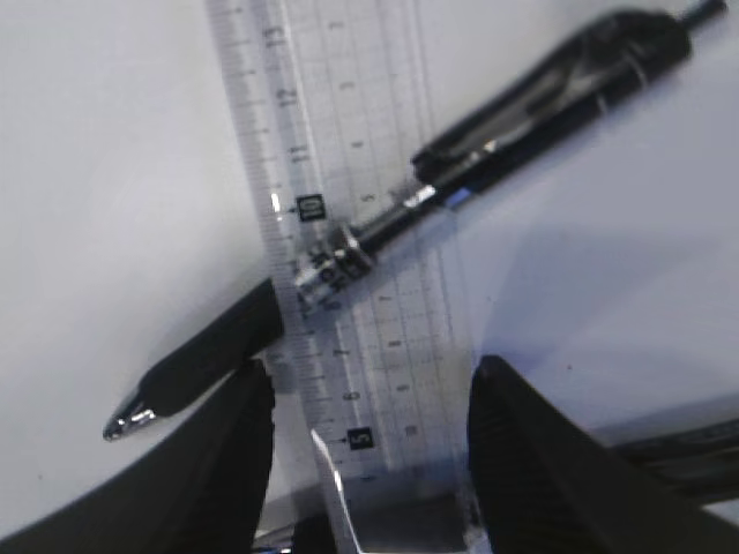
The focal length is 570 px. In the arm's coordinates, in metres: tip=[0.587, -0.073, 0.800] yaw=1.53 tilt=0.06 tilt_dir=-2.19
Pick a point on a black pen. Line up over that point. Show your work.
Black pen: at (381, 231)
Spot straight below the gripper: (366, 373)
Offset right in the image ≈ 0.004 m
Offset up in the image ≈ 0.032 m
Image right, in the arm's axes = (cos(yaw), sin(yaw)) = (cos(1.53), sin(1.53)) = (0.041, 0.999)
Image up, in the arm's axes = (-sin(yaw), cos(yaw)) = (-0.999, 0.041)
Move = offset right * image right + offset up * image up = 0.004 * (0.041, 0.999) + 0.032 * (-0.999, 0.041) = (-0.032, 0.005) m
New position = tip + move = (0.587, -0.073) + (-0.032, 0.005) = (0.555, -0.068) m
Distance to move = sqrt((-0.032)^2 + 0.005^2) = 0.032 m
Lined up before the move (within 0.02 m)? 0.032 >= 0.02, so no
